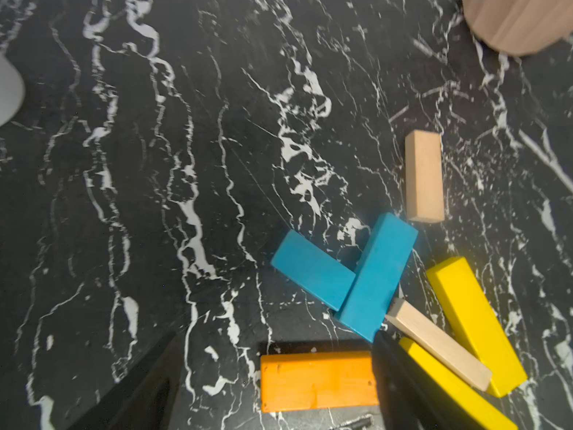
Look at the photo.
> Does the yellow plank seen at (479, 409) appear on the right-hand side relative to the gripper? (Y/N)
Y
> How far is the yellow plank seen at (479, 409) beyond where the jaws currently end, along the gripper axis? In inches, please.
1.2
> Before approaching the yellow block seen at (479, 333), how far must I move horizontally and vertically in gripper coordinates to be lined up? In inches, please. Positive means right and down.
[6.0, 3.0]
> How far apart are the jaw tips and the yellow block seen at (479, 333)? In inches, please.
7.1
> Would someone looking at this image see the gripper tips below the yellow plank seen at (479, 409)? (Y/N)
N
